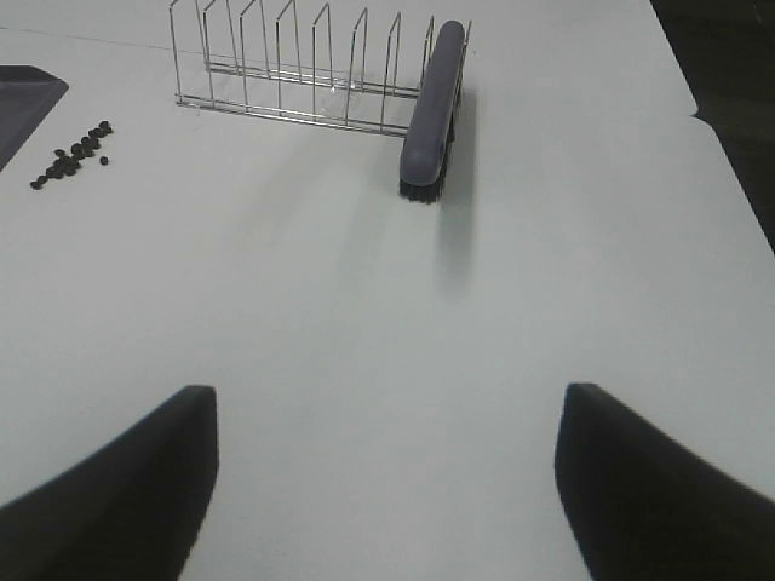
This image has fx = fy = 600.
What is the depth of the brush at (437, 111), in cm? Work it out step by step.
True span ≈ 4.0 cm
Endpoints: (414, 106), (455, 115)
Span in pixels = √((455 - 414)² + (115 - 106)²) = 42 px
Distance from the camera = focal length · true span / span in pixels = 600 · 4.0 / 42 = 57.1 cm
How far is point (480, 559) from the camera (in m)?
0.342
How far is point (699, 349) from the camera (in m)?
0.465
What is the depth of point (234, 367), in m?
0.421
